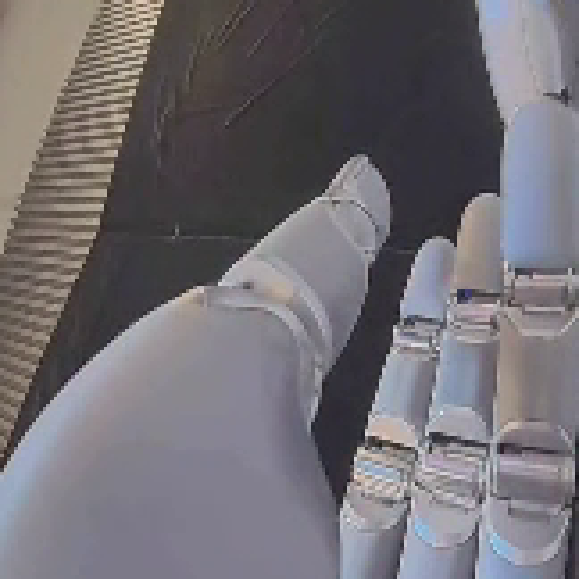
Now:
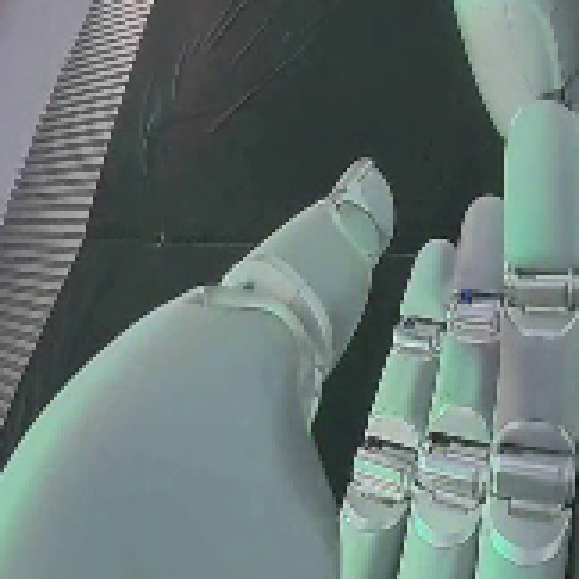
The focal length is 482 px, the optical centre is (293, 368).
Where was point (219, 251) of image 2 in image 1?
[228, 246]
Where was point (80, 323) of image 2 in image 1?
[94, 315]
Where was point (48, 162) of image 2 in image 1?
[61, 155]
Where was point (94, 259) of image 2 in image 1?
[108, 251]
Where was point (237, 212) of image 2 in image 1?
[251, 206]
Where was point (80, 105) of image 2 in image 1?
[93, 98]
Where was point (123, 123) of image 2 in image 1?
[137, 115]
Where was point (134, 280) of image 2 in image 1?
[148, 273]
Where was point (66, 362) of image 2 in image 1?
[78, 356]
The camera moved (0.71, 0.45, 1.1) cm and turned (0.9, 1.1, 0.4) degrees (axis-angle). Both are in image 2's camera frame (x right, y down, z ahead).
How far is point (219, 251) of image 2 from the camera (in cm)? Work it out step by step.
In image 1: (228, 246)
Lens distortion: too large to triangulate
Estimated depth ≈ 93.6 cm
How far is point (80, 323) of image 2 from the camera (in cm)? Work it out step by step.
In image 1: (94, 315)
Lens distortion: too large to triangulate
Estimated depth ≈ 108.3 cm
